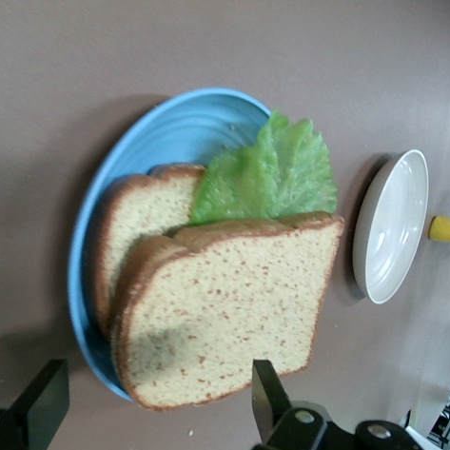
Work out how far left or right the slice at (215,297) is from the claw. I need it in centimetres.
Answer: right: 2.7 centimetres
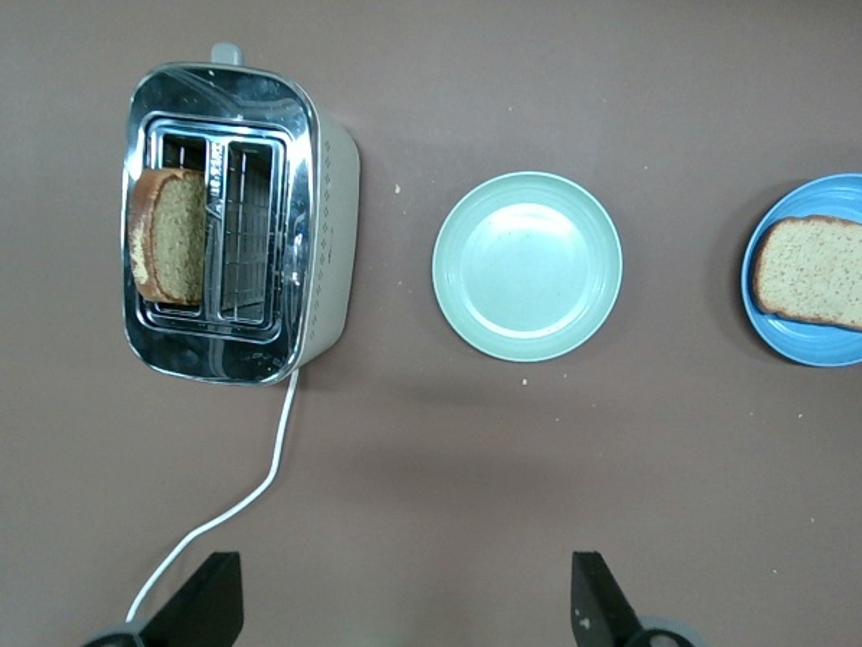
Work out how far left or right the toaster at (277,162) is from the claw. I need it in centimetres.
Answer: left: 11.8 centimetres
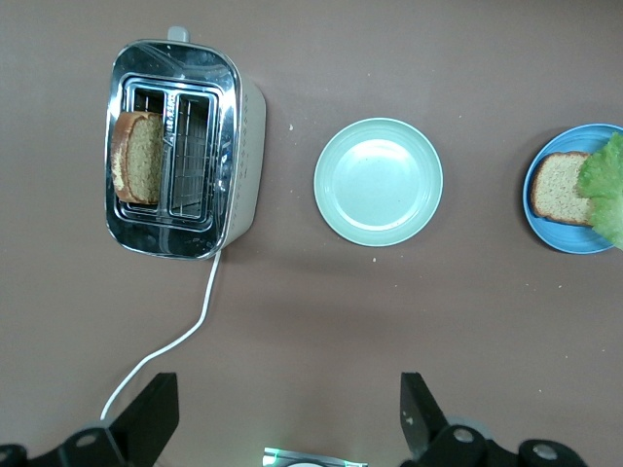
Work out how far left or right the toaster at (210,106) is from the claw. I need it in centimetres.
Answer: left: 10.7 centimetres
